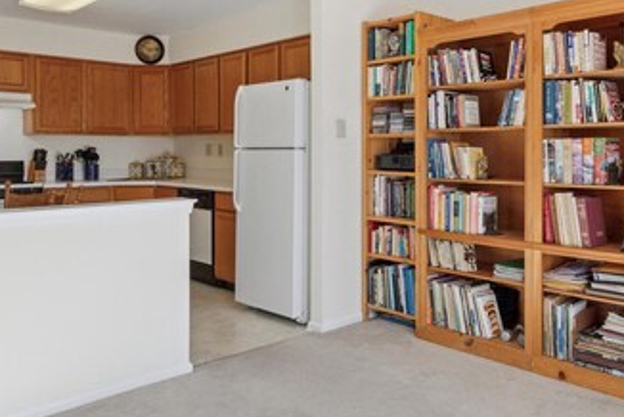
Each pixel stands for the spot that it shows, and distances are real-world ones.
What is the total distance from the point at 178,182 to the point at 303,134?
2248 mm

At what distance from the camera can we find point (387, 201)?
389 centimetres

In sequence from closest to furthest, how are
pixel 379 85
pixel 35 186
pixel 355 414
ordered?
pixel 355 414
pixel 379 85
pixel 35 186

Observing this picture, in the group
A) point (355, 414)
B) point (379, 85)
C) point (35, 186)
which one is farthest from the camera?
point (35, 186)

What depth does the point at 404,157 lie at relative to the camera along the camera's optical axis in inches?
146

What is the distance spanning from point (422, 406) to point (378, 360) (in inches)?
23.6

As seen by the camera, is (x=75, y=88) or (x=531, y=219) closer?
(x=531, y=219)

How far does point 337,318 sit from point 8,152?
11.8 ft

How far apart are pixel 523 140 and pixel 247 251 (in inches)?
83.3

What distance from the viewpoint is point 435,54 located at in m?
3.42

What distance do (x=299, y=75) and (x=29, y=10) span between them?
2454 millimetres

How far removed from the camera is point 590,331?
2864mm

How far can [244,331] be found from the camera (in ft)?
13.0

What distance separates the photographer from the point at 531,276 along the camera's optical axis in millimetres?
3023

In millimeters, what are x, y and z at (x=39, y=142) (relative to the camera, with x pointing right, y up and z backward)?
(-2510, 660, -5842)

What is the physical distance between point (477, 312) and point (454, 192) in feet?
2.33

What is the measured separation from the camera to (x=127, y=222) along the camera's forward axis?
312 centimetres

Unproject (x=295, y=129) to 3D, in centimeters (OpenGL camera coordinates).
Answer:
(-9, 54, -386)

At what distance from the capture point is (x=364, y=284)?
13.3 feet

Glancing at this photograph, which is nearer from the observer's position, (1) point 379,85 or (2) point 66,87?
(1) point 379,85

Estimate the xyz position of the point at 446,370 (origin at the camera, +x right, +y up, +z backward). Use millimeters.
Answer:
(738, -855, -3140)

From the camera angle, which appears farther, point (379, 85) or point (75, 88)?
point (75, 88)

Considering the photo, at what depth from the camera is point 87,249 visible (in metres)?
3.00
